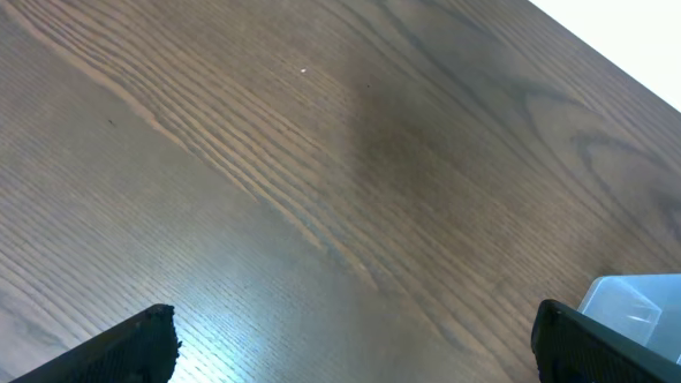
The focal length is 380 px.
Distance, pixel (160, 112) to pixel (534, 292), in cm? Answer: The distance is about 40.3 cm.
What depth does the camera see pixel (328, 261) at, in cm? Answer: It's about 35.0 cm away.
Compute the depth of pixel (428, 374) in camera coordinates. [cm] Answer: Maybe 34.7 cm.
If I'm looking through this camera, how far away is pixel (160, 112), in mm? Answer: Estimated at 350 mm.
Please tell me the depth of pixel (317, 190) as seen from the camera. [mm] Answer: 358 mm or so.
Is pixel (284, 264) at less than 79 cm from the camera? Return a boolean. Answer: true
